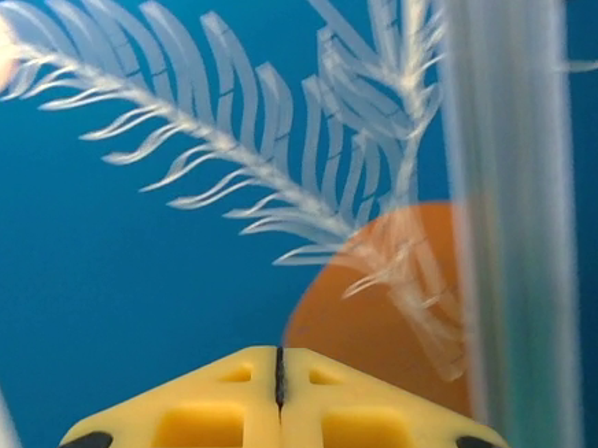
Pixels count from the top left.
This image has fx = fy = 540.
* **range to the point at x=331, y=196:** 27.4 centimetres
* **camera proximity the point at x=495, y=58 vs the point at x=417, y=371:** the point at x=495, y=58
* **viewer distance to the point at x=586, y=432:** 29.3 centimetres
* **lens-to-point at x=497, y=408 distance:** 32.3 centimetres
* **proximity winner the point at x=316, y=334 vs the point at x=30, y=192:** the point at x=30, y=192
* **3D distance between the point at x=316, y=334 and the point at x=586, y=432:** 14.8 centimetres
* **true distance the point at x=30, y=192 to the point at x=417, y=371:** 22.8 centimetres
